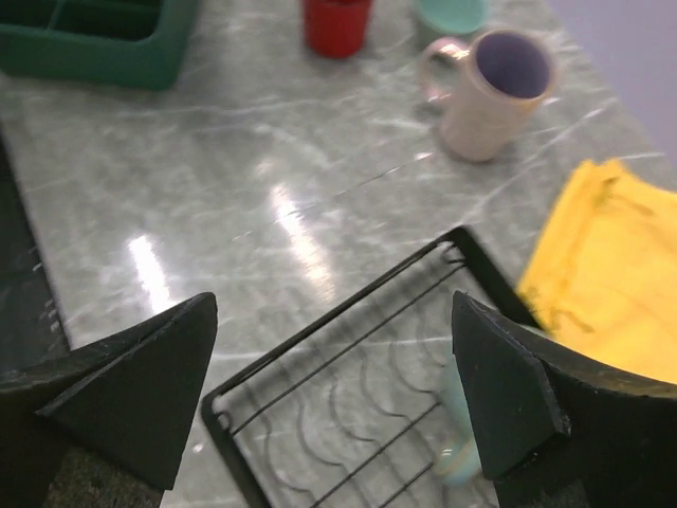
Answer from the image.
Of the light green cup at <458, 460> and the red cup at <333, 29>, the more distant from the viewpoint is the red cup.
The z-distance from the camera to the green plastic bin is 408 millimeters.
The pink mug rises 116 millimeters from the countertop.
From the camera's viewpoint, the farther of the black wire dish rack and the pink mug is the pink mug.
